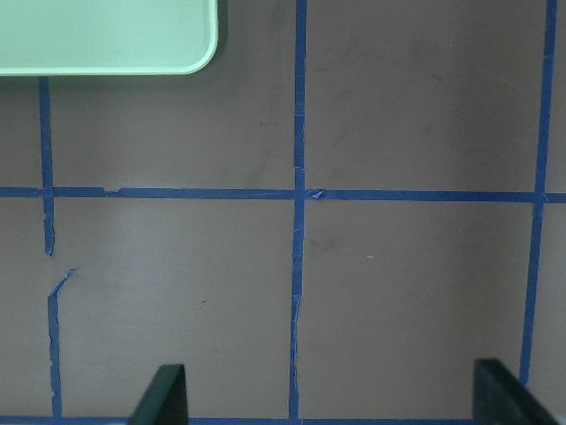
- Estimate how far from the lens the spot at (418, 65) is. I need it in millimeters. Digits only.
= 443
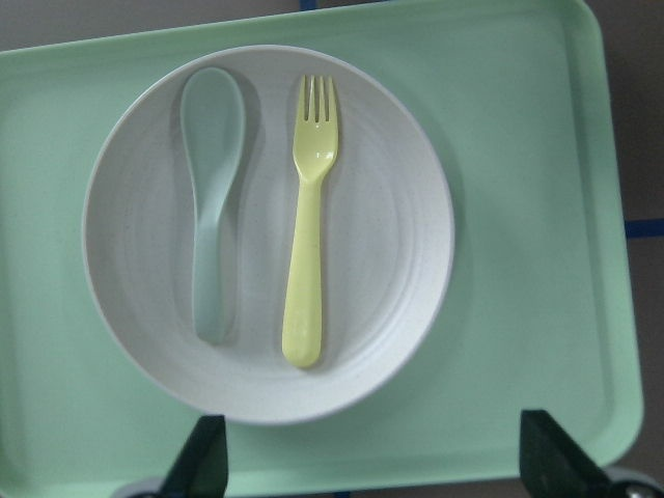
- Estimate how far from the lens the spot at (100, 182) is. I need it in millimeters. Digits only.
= 260
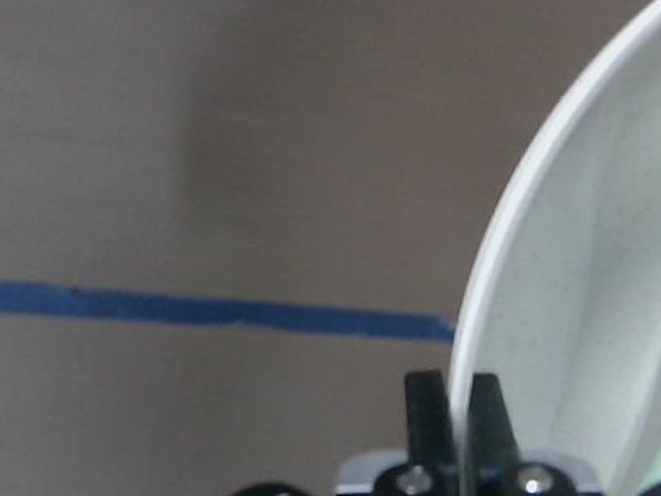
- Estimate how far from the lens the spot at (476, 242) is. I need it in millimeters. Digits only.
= 281
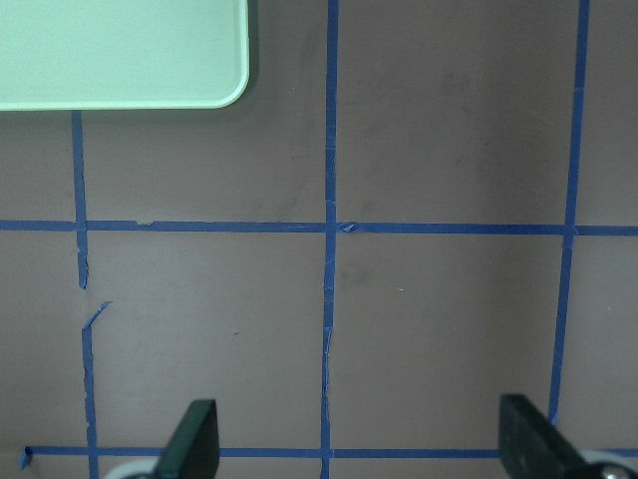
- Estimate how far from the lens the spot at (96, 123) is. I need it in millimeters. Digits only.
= 439
